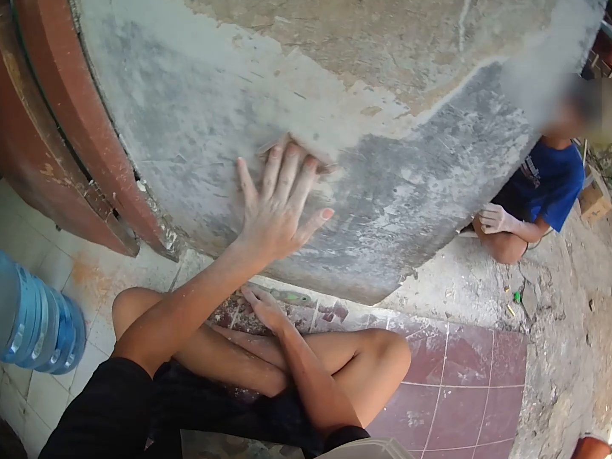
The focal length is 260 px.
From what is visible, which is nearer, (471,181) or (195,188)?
(471,181)

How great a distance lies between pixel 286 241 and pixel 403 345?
32.6 centimetres

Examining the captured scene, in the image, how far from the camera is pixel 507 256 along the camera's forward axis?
628 mm

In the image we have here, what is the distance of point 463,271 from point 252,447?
833mm

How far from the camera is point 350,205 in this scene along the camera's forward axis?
1.163ft

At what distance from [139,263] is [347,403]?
0.675 metres

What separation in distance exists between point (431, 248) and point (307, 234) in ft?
0.647

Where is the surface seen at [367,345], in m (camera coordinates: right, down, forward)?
(0.122, 0.229, 0.471)

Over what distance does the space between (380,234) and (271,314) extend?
265mm

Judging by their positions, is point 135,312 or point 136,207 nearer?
point 135,312

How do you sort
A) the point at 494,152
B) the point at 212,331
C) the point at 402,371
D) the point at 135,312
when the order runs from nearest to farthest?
the point at 494,152, the point at 135,312, the point at 402,371, the point at 212,331

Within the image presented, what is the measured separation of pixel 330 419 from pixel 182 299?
31.4 centimetres

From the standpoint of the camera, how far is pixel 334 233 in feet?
1.384

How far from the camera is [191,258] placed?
70.0 centimetres

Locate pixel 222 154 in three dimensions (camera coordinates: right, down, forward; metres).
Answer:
(-0.116, -0.104, 0.339)

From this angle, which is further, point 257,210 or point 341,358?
point 341,358

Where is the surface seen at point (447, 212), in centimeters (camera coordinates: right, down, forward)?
(18.4, -2.2, 30.5)

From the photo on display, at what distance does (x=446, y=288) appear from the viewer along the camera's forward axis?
76.1cm

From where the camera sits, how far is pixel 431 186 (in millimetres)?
279

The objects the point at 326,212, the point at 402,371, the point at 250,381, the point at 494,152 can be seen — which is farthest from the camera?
the point at 250,381

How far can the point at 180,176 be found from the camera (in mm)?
405

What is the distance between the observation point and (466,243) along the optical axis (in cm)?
85.8

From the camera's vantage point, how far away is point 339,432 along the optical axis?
33.3cm
